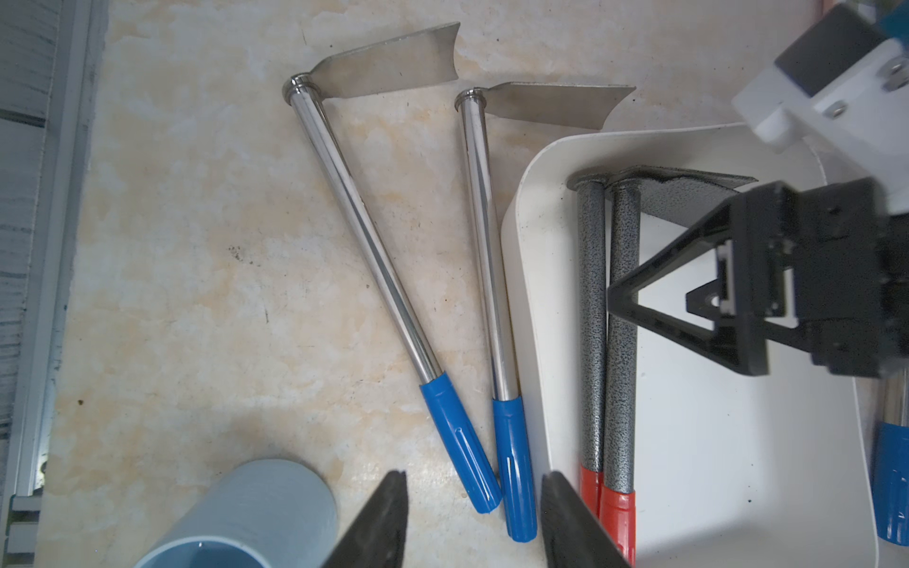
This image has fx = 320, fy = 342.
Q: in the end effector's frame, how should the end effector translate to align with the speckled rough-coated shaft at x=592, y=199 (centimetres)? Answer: Right 10.5 centimetres / up 3.5 centimetres
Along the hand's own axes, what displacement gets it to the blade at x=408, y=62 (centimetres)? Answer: Left 4.1 centimetres / up 12.7 centimetres / forward 23.8 centimetres
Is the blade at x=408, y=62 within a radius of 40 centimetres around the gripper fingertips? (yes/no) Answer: Yes
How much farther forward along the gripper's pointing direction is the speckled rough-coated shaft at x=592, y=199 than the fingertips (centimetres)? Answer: About 19.7 centimetres
